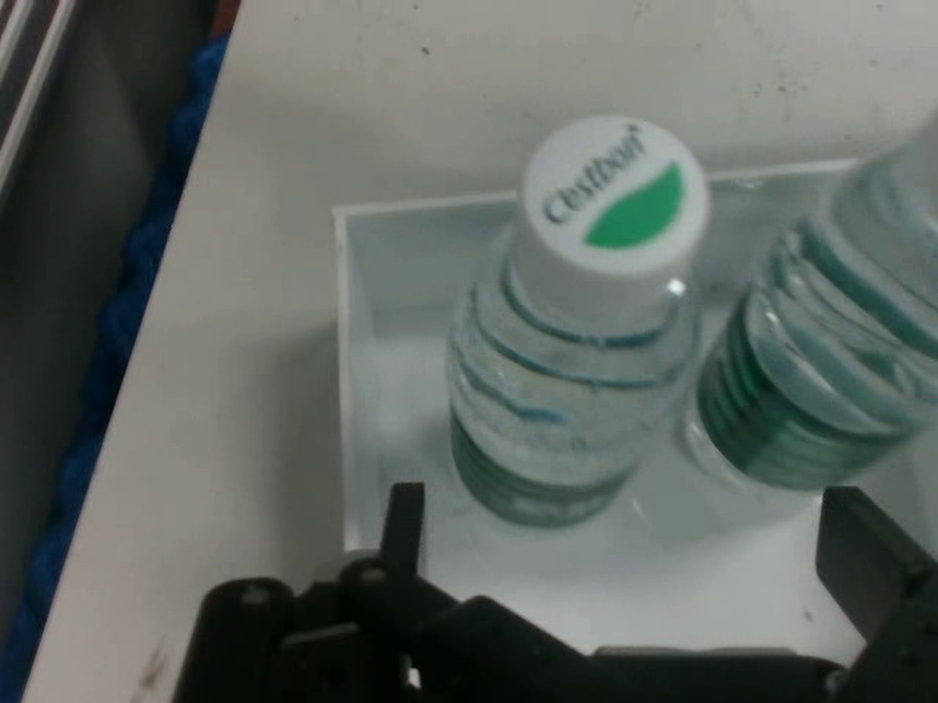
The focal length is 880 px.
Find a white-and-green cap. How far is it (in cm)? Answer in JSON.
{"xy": [613, 213], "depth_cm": 18.9}
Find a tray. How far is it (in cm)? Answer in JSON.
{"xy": [689, 564], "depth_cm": 31.9}
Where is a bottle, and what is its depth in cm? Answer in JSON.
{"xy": [575, 336], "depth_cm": 20.5}
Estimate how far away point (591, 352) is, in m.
0.209
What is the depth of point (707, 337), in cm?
35.0
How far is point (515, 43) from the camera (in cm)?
41.0
